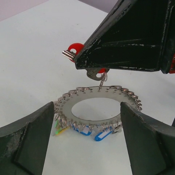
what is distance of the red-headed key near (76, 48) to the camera 14cm.
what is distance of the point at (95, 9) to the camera 68cm.
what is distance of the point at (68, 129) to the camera 33cm.
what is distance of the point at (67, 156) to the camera 30cm.
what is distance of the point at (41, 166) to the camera 11cm.
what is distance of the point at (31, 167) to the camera 9cm.
